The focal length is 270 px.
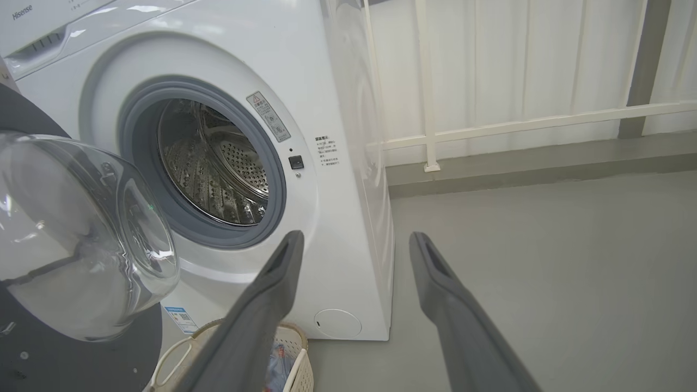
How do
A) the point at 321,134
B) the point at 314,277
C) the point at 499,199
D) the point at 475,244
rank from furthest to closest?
the point at 499,199 → the point at 475,244 → the point at 314,277 → the point at 321,134

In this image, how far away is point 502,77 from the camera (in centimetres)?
102.2

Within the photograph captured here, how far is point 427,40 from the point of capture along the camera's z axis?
97.5cm

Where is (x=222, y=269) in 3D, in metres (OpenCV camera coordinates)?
(-0.267, 0.158, 0.581)

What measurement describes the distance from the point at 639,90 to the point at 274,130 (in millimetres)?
1347

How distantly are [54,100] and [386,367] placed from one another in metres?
0.799

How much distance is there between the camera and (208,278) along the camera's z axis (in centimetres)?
58.0

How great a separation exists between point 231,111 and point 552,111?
1.219 m

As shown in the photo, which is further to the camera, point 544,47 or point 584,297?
point 544,47

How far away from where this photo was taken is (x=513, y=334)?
54.9 centimetres

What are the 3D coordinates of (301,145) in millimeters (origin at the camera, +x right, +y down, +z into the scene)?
(-67, -80, 412)

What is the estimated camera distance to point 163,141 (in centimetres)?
55.3

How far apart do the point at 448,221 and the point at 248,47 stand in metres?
0.856

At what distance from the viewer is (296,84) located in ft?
1.171

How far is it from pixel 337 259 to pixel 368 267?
5.7 centimetres

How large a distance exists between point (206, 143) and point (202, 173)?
9.0 centimetres

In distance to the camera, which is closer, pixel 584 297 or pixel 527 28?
pixel 584 297

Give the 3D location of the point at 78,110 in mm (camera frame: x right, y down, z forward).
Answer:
(-461, -150, 440)

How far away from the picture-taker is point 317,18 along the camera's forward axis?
1.038 feet

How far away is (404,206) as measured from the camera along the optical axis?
114.3cm

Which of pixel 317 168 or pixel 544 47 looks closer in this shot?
pixel 317 168

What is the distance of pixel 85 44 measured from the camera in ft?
1.263

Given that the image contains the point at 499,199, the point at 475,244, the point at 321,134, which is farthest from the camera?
the point at 499,199
